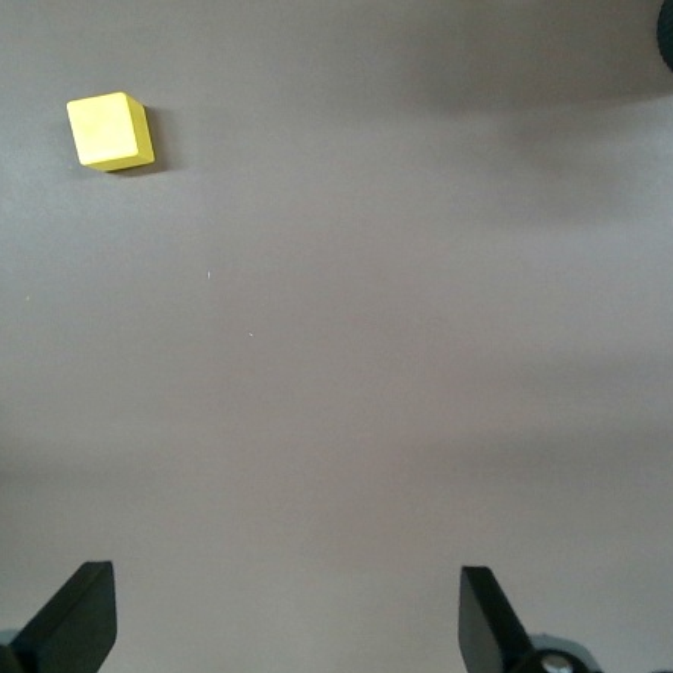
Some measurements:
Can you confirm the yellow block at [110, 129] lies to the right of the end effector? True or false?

False.

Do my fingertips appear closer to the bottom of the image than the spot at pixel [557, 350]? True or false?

True.

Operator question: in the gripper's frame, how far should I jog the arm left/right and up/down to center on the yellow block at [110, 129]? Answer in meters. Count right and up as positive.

-0.164, 0.213

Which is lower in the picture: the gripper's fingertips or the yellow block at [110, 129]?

The gripper's fingertips.

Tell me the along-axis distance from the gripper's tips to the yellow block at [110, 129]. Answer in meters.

0.334

